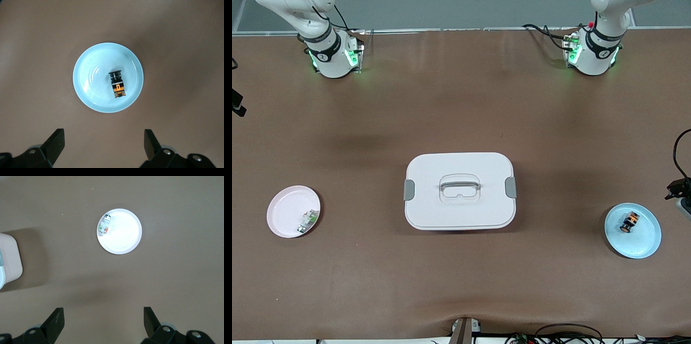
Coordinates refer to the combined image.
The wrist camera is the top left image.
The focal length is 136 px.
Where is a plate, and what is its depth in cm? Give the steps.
Location: (87, 87)
Endpoints: (72, 77), (143, 77)
Span in the image = 143 - 72 = 71 px
Physical span ≈ 18.7 cm
Depth = focal length × physical span / span in the image = 136 × 18.7 / 71 = 35.8 cm
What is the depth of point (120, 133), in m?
0.404
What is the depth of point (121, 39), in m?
0.356
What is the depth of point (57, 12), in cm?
34.2
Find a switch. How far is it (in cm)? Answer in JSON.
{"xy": [117, 84], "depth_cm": 34.0}
